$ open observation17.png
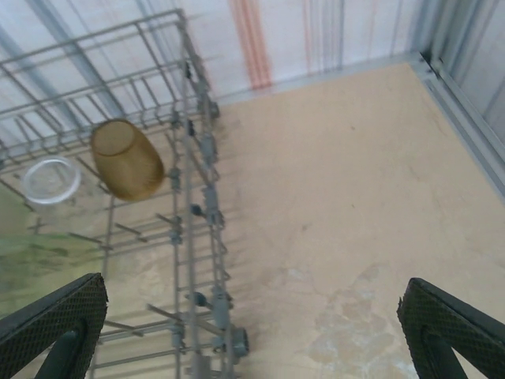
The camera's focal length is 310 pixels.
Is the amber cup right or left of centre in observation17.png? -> left
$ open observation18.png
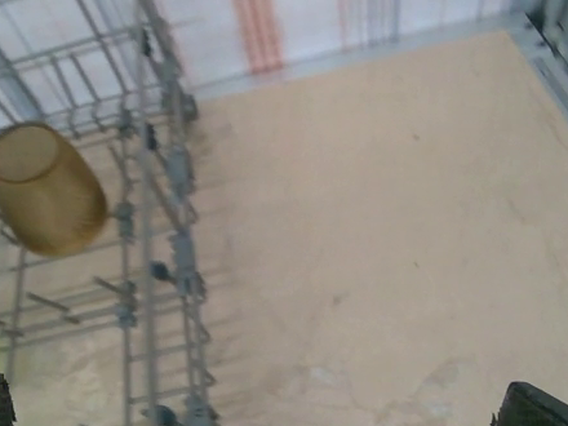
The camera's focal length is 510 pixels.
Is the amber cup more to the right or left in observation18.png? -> left
